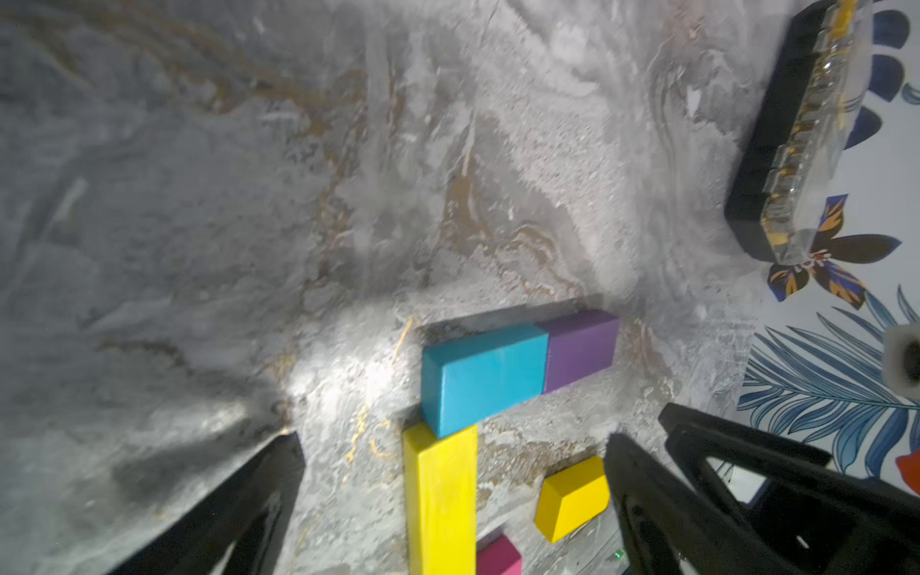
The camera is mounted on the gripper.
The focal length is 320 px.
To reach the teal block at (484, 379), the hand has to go right.
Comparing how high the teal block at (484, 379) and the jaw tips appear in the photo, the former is higher.
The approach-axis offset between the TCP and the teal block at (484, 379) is 3.6 cm.
